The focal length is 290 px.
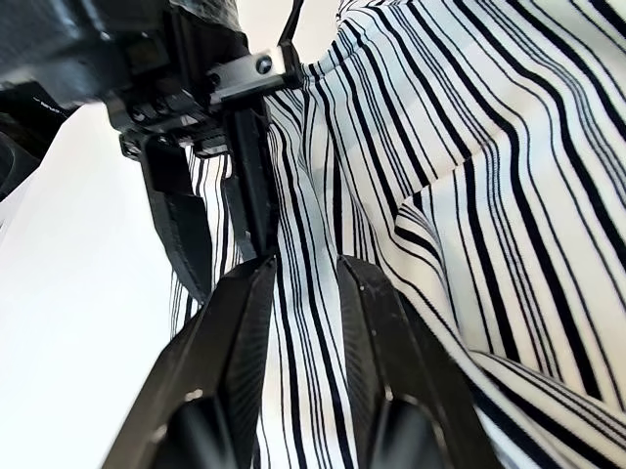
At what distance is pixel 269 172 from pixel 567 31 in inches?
6.24

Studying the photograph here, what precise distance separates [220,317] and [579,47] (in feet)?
0.63

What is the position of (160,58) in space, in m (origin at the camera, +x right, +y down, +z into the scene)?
(-0.054, -0.068, 0.104)

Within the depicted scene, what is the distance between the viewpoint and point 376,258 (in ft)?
0.48

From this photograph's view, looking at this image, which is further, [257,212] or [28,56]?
[257,212]

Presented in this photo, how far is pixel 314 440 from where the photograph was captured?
5.02 inches

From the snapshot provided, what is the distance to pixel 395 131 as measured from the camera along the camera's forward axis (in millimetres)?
178

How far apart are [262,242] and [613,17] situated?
0.19 metres

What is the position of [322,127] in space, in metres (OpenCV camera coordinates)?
(0.004, -0.087, 0.208)

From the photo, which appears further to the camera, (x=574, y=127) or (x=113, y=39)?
(x=574, y=127)

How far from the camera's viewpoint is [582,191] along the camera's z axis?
0.11 meters

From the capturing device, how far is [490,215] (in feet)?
0.43

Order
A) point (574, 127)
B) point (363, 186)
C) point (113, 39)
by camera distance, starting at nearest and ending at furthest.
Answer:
point (113, 39)
point (574, 127)
point (363, 186)

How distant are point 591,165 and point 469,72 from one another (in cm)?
8.6

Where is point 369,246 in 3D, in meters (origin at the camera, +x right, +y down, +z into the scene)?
(0.027, -0.002, 0.151)

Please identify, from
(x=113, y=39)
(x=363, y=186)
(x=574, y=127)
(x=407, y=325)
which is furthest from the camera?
(x=363, y=186)

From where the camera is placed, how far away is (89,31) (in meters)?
0.08

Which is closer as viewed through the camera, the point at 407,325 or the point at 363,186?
the point at 407,325

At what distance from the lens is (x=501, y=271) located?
0.12 m

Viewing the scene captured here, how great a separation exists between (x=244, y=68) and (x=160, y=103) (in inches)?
1.38

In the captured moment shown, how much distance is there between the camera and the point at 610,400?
0.09 metres

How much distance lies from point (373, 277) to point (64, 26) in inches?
4.05

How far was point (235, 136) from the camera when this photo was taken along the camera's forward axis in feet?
0.41
